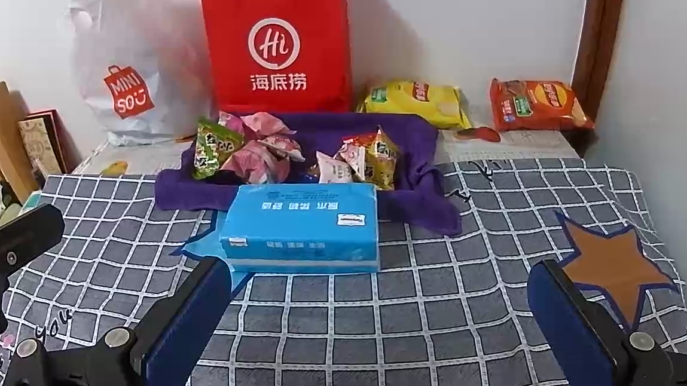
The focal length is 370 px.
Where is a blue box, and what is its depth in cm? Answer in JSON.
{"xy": [281, 229], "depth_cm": 33.9}
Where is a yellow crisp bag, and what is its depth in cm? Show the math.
Location: (433, 103)
Endpoints: (367, 96), (462, 110)
Span in pixels = √((462 - 367)² + (110 - 96)²) = 96 px
Physical span ≈ 16.4 cm
Depth = focal length · physical span / span in pixels = 370 · 16.4 / 96 = 63.2 cm
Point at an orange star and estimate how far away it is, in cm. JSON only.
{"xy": [610, 264], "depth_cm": 35.0}
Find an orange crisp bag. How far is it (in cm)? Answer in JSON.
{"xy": [546, 105], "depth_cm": 62.1}
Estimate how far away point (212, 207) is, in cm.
42.5
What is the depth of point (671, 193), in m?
0.437
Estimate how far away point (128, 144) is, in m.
0.577
